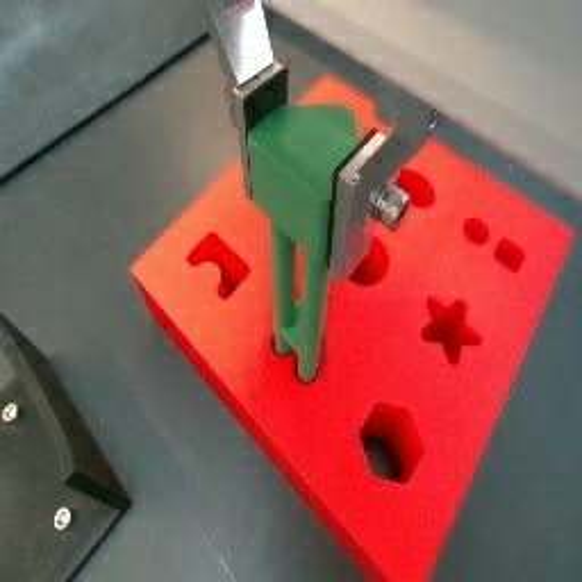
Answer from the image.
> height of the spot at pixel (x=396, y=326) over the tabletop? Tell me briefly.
Its height is 5.0 cm.
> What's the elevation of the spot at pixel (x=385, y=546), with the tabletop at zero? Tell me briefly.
It's 5.1 cm up.
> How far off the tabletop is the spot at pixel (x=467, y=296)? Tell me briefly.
It's 5.0 cm up.
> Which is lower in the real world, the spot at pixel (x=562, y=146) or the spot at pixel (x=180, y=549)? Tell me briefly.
It's the spot at pixel (x=180, y=549).
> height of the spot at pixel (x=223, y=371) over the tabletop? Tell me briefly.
Its height is 4.9 cm.
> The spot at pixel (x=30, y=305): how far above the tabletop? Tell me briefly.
It's 0.0 cm up.
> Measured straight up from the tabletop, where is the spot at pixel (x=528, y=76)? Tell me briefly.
It's 21.4 cm up.
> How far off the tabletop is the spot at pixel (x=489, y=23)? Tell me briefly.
Its height is 21.7 cm.
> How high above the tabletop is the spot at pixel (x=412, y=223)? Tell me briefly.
It's 4.9 cm up.
